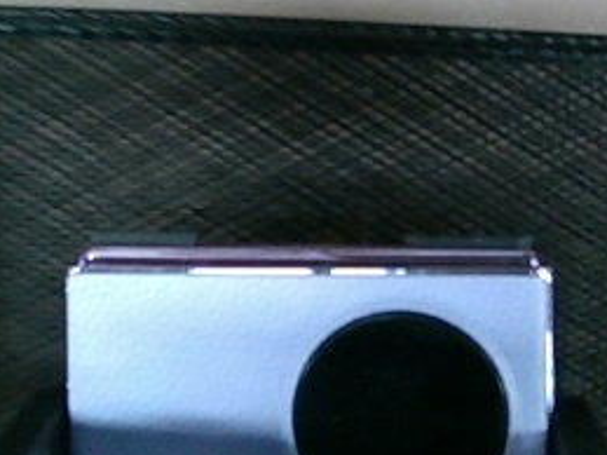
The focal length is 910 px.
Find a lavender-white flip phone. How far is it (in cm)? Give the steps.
Pixel: (310, 432)
Edges: (73, 450), (544, 450)
Size in pixels = 544 - 73 = 471 px
Real size ≈ 7.1 cm
Distance from the camera = focal length × real size / size in pixels = 910 × 7.1 / 471 = 13.7 cm
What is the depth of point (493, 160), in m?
0.238
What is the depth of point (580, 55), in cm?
23.5
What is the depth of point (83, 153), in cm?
23.3
